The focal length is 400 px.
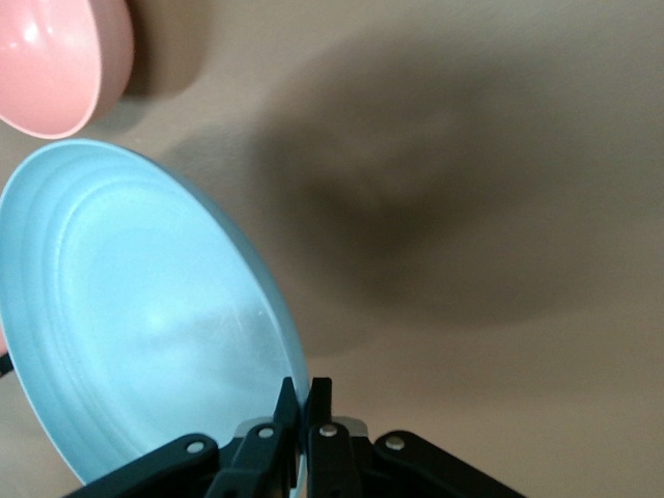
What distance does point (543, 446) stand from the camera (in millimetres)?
309

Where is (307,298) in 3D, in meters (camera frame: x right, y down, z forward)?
(-0.021, 0.038, 0.319)

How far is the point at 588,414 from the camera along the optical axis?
0.281 meters

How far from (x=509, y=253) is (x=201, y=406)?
19.7 cm

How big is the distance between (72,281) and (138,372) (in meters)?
0.062

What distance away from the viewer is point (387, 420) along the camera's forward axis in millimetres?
354

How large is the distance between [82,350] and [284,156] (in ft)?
0.553

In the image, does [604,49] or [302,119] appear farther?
[302,119]

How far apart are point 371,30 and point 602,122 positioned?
4.98 inches

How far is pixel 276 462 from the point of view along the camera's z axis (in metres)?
0.103

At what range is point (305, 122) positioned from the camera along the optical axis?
0.251 metres

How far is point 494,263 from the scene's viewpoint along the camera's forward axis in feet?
0.825

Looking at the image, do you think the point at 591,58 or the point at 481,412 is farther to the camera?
the point at 481,412

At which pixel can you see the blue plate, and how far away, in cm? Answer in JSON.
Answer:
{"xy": [136, 312], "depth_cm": 21.1}

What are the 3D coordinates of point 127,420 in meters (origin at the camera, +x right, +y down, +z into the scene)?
(-0.120, 0.098, 0.230)

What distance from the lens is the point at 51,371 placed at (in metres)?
0.228

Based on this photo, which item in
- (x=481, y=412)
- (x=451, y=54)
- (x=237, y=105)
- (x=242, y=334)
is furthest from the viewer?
(x=481, y=412)

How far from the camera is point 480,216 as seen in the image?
0.789ft
